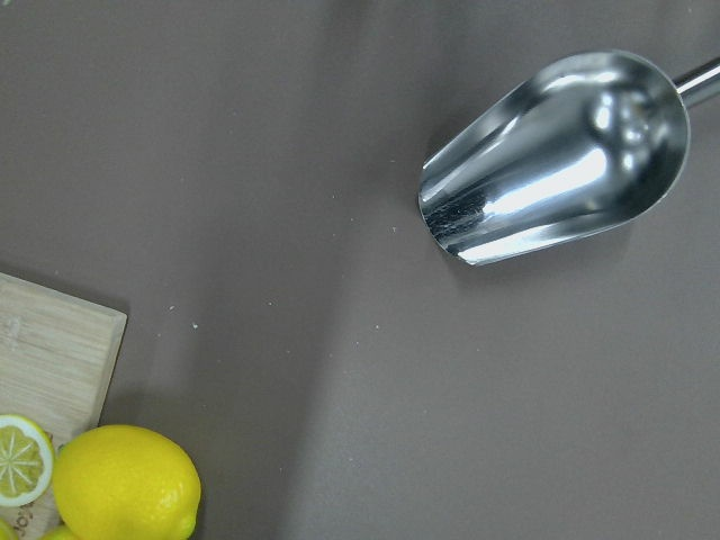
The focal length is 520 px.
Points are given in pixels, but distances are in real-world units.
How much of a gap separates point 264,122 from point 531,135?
0.535 ft

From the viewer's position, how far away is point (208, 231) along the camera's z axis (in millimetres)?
336

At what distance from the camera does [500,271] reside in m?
0.325

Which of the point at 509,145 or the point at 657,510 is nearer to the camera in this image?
the point at 509,145

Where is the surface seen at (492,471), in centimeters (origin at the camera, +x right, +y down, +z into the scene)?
(8.2, 12.8, 32.8)

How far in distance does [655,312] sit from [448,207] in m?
0.143

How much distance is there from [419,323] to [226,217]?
0.140 metres

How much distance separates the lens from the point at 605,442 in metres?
0.323

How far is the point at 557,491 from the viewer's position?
1.067 ft

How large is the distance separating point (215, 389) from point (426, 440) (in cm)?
14.0

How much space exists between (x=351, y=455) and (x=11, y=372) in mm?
223

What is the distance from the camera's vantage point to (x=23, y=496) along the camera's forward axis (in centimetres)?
32.6

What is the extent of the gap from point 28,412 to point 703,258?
1.418 feet

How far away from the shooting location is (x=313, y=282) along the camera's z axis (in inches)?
13.08

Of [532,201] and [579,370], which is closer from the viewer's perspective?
[532,201]

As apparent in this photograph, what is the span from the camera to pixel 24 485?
32.7 centimetres

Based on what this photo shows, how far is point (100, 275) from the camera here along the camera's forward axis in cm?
34.2

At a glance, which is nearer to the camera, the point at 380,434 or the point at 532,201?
the point at 532,201

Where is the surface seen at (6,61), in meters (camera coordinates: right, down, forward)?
(-0.235, -0.137, 0.342)

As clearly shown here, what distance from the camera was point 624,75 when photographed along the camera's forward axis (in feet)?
0.916

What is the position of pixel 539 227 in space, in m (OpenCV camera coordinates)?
(0.102, -0.023, 0.298)
